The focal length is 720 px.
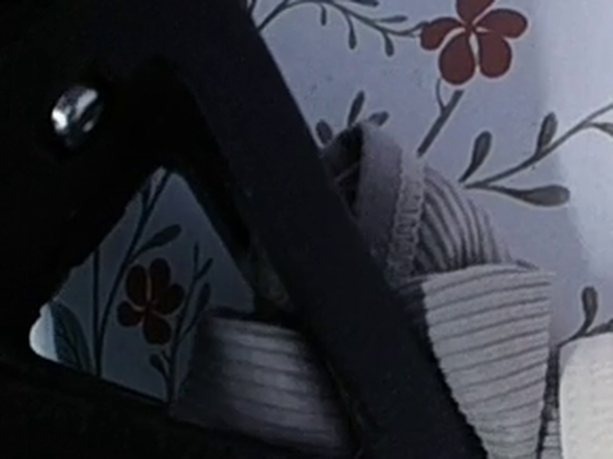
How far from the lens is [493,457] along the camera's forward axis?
0.258ft

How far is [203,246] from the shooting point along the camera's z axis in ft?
0.44

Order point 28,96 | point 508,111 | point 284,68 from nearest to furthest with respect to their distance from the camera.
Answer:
point 28,96 < point 508,111 < point 284,68

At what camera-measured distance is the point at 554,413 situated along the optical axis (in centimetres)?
7.9

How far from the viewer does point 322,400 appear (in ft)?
0.26

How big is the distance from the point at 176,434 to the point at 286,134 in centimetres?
3.3

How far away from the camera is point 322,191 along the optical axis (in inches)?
3.03

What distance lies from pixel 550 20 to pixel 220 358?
0.265 feet

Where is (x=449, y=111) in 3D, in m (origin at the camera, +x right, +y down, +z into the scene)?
(0.024, -0.020, 0.120)

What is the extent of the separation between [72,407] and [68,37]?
36mm

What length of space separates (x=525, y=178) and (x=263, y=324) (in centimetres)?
5.4

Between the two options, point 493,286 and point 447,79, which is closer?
point 493,286

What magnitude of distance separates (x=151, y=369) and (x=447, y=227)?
6.8 centimetres

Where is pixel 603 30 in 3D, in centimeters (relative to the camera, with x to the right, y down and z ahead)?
(4.9, -3.4, 11.2)

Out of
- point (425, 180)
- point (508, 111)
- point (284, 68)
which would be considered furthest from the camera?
point (284, 68)

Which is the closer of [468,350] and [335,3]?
[468,350]

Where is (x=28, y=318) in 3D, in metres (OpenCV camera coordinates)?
(-0.029, 0.009, 0.072)

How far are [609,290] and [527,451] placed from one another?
3.5 cm

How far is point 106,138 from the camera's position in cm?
7.1

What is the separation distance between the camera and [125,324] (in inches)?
5.37

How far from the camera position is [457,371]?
0.251 ft

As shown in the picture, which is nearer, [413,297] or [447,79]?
[413,297]

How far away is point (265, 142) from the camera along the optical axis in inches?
2.92
